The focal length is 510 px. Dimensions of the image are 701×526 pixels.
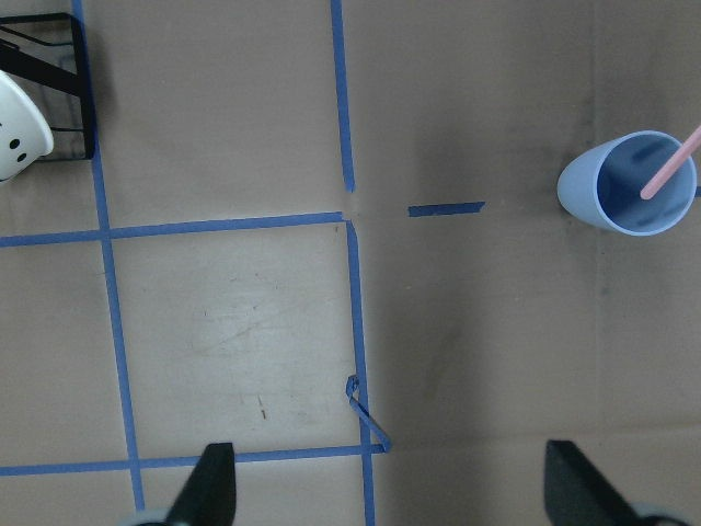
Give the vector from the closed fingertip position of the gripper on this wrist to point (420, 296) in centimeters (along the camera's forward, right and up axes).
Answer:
(33.9, 5.2, 2.5)

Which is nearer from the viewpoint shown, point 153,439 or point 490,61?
point 490,61

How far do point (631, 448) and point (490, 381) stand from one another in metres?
0.164

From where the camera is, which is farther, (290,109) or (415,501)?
(415,501)

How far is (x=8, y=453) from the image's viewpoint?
523mm

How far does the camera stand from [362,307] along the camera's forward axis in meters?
0.502

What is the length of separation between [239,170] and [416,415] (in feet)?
0.988

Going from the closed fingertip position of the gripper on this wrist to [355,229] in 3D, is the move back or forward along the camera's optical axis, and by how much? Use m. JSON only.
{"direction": "forward", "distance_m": 0.331}

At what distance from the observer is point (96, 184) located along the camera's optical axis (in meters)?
0.488

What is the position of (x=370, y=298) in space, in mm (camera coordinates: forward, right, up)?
(500, 15, -36)

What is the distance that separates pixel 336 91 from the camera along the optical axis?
0.475 m

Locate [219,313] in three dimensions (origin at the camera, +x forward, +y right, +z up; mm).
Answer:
(503, -135, -51)

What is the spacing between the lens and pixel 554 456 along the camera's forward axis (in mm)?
139

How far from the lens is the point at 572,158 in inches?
18.97

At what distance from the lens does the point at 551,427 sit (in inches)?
20.30

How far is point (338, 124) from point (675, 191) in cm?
28.9

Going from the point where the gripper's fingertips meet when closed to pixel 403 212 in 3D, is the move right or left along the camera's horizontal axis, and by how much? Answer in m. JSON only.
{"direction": "right", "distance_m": 0.035}

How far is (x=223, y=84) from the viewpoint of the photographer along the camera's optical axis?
0.475 meters

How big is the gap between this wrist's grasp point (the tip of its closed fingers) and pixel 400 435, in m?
0.379

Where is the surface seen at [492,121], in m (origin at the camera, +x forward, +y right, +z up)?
(0.478, 0.129, 0.133)

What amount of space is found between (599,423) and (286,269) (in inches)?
13.92

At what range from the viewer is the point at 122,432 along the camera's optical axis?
52.0cm

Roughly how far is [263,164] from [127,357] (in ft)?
0.780

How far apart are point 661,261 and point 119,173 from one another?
53.1 cm
